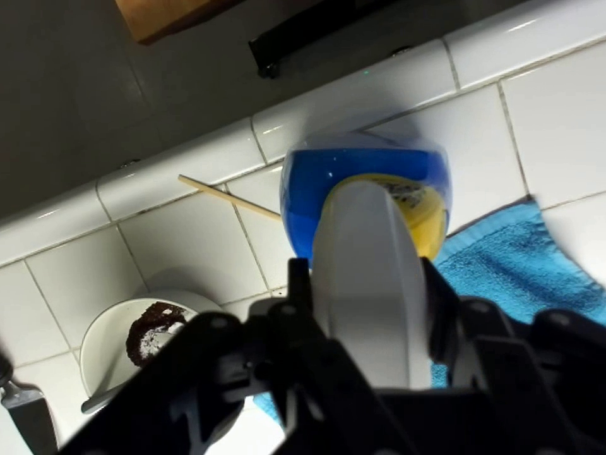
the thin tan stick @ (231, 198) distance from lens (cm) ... 39.6
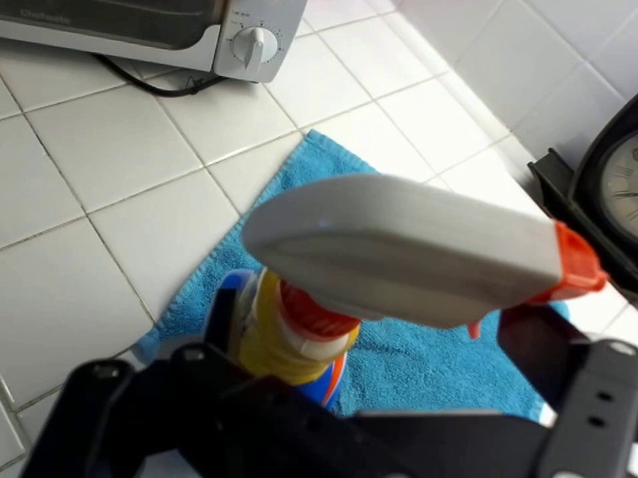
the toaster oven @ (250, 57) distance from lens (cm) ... 43.5
